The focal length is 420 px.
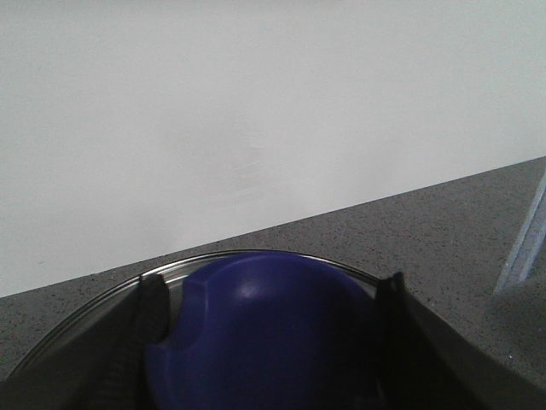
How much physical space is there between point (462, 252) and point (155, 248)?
30.4 centimetres

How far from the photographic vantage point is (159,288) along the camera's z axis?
0.344 feet

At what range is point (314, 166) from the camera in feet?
1.419

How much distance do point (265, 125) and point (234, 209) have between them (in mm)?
91

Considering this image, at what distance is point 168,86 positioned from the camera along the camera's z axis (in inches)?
13.06

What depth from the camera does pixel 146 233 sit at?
0.387 metres

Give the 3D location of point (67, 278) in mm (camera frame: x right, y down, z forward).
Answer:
(-181, 79, 373)

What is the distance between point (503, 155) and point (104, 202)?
0.495m

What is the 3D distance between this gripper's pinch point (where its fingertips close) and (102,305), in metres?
0.089

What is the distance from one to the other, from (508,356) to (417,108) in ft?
0.828

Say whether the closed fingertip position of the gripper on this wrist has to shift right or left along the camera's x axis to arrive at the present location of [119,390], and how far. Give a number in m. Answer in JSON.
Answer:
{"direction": "left", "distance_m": 0.029}

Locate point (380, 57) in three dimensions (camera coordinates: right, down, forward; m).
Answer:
(0.103, -0.126, 0.409)

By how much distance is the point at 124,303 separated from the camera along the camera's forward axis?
9.6 centimetres

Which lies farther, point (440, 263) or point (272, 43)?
point (440, 263)

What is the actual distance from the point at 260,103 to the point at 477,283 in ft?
0.849

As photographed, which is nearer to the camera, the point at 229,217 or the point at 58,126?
the point at 58,126

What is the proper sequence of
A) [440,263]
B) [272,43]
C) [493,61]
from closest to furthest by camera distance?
[272,43] < [440,263] < [493,61]

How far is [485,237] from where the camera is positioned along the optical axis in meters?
0.448

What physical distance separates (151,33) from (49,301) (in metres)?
0.231

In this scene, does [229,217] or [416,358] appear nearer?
[416,358]

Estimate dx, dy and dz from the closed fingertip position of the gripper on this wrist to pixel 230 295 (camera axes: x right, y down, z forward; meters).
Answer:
(-0.012, -0.003, 0.001)

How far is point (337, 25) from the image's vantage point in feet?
1.232

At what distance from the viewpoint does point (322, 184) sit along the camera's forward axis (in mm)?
449

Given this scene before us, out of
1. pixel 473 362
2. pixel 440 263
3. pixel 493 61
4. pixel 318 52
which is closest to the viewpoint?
pixel 473 362

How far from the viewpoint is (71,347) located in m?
0.078

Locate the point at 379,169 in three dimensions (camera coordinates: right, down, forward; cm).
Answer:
(11.9, -2.1, 47.5)

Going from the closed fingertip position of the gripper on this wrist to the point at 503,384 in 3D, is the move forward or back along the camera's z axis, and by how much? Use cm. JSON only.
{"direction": "back", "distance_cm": 4.5}
